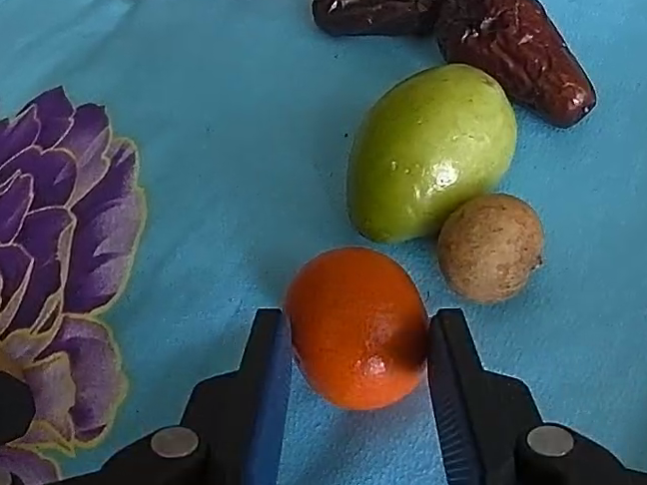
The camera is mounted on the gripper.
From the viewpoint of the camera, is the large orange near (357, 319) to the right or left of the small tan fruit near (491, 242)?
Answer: Left.
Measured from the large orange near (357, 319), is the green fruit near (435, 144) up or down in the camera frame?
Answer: Up.
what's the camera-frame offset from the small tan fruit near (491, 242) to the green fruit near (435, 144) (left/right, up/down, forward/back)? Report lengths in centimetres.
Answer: Left by 1.1 cm / up by 2.2 cm / forward by 1.1 cm.
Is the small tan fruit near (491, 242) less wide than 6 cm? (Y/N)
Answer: Y.
